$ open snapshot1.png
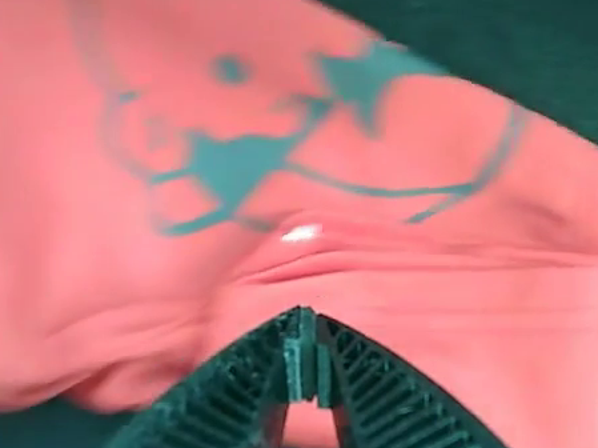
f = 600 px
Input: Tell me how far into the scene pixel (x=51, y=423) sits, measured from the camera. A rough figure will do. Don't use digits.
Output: Twenty-one centimetres
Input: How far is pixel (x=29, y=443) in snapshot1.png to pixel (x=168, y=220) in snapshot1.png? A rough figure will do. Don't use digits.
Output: Nine centimetres
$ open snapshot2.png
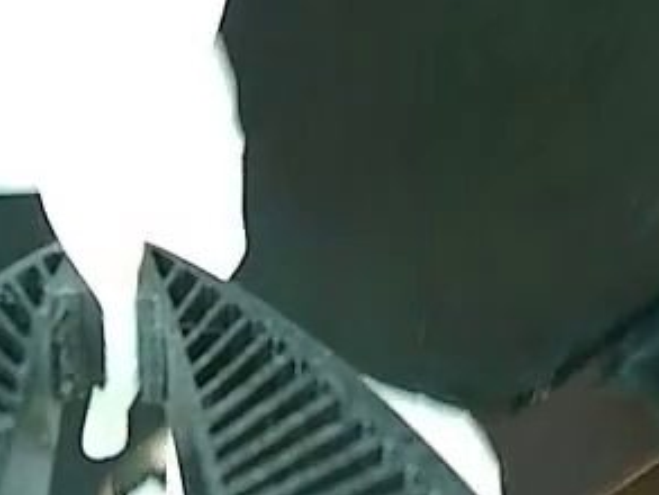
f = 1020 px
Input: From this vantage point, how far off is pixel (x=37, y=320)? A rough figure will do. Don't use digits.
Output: Eleven centimetres
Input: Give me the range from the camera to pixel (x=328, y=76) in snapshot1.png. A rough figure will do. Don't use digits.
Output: Nineteen centimetres
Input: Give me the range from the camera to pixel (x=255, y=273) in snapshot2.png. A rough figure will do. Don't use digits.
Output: Twenty-six centimetres
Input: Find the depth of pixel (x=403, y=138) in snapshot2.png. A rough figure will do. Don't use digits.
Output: Twenty-five centimetres
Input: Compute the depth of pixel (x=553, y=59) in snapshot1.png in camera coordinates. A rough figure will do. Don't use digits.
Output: Nineteen centimetres
